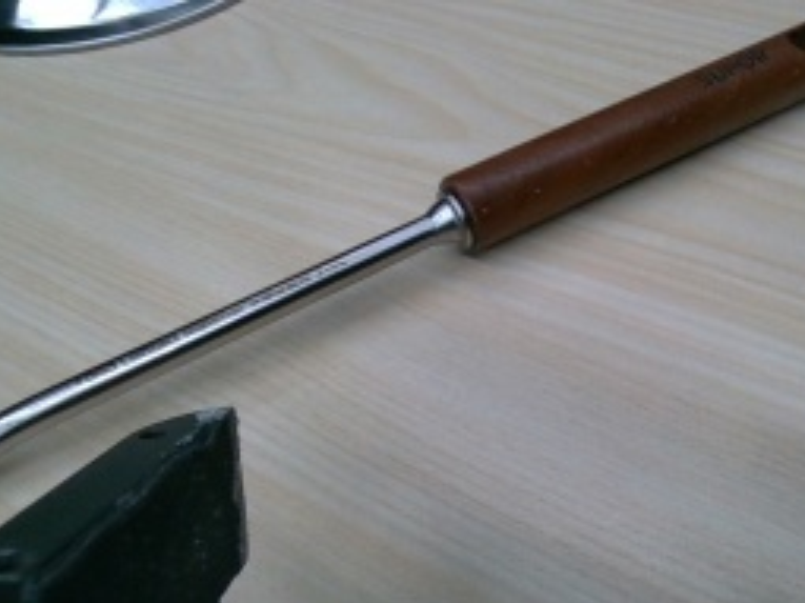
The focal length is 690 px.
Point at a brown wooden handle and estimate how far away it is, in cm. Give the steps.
Position in the image: (525, 184)
Edge pixels: (648, 93), (678, 156)
Size in pixels = sqrt((678 - 648)**2 + (156 - 93)**2) = 70 px
Real size ~ 1.6 cm
Depth = focal length * real size / size in pixels = 690 * 1.6 / 70 = 15.8 cm
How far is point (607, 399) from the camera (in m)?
0.136
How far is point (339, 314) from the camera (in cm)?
15.0
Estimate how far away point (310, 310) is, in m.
0.151
